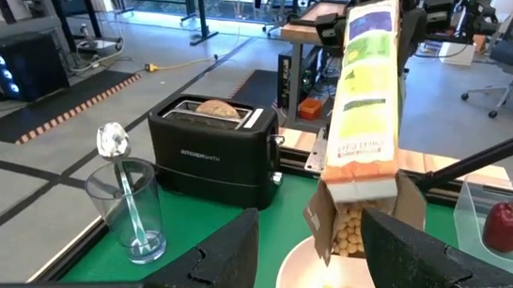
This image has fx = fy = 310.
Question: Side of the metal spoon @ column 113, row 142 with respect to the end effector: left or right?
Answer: Left

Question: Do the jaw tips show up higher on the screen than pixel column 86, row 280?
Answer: Yes

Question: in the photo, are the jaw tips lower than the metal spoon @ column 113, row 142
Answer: Yes

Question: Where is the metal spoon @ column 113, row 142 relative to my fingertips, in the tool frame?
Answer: 25.5 cm left, 5.6 cm down, 32.3 cm forward

